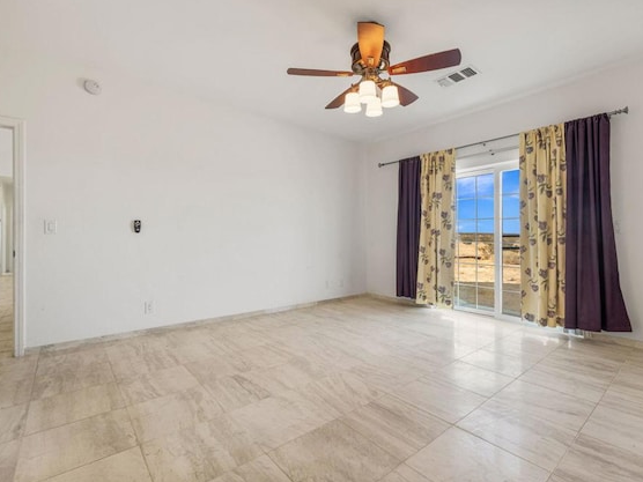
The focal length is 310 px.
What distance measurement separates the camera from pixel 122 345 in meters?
3.14

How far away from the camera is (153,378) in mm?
2421

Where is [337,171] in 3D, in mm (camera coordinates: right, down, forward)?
(272, -1185, 5271)

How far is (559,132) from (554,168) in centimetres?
38

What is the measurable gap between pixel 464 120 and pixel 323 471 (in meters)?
4.30

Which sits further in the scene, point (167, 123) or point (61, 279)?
point (167, 123)

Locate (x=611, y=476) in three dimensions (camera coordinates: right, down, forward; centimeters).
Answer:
(132, 107, 139)

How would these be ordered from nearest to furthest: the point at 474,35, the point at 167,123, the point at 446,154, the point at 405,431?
the point at 405,431 → the point at 474,35 → the point at 167,123 → the point at 446,154

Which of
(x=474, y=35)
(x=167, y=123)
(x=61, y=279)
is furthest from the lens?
(x=167, y=123)

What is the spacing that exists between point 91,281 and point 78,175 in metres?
1.07

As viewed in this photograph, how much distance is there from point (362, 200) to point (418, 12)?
3456mm

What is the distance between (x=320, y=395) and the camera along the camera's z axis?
2.14 m

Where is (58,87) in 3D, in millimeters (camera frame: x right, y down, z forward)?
(-2520, -1477, 3000)

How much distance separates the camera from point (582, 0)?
2170mm

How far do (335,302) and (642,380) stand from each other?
354cm

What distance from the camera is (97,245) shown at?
3208 mm

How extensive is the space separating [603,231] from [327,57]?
10.3ft

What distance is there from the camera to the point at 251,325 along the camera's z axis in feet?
12.7

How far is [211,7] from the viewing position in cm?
227

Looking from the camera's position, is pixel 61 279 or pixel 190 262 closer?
pixel 61 279

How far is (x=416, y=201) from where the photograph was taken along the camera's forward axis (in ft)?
15.2

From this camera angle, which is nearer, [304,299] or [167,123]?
[167,123]

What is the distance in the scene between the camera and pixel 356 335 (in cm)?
344
